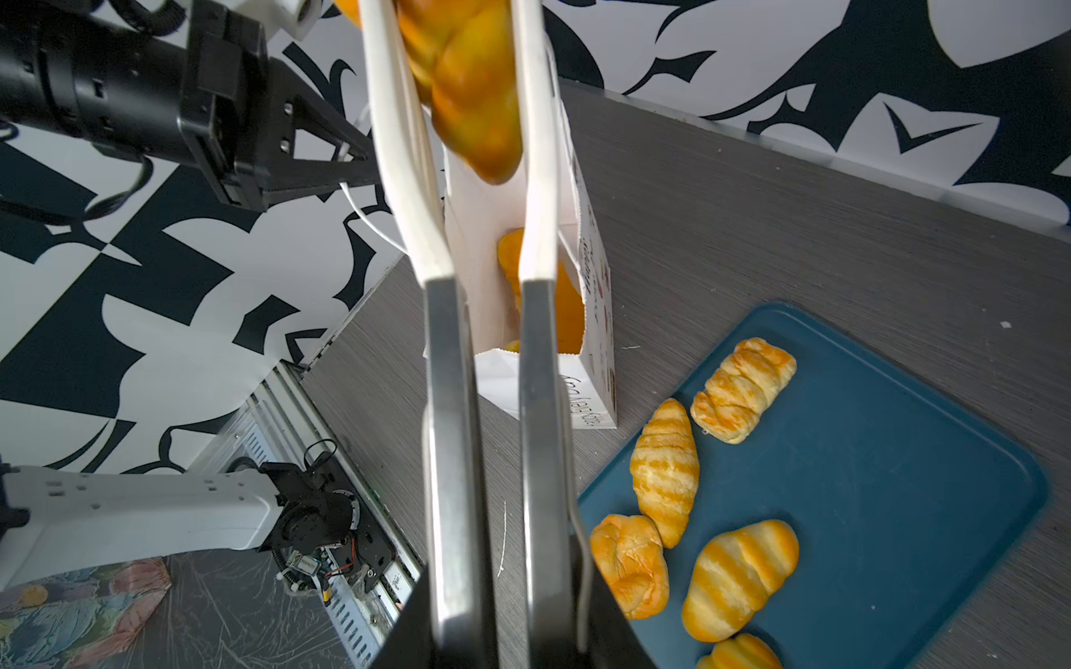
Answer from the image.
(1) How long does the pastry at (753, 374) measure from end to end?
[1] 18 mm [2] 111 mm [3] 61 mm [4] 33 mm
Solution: [2]
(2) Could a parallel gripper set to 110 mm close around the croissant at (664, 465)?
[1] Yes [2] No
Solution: [1]
